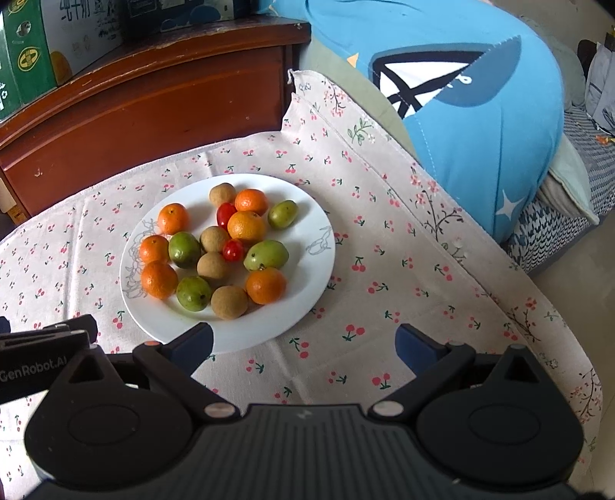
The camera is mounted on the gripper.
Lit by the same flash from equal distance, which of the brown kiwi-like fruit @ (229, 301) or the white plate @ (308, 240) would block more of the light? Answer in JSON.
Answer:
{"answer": "the white plate"}
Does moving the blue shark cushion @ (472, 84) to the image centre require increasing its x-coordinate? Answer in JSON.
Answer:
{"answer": "no"}
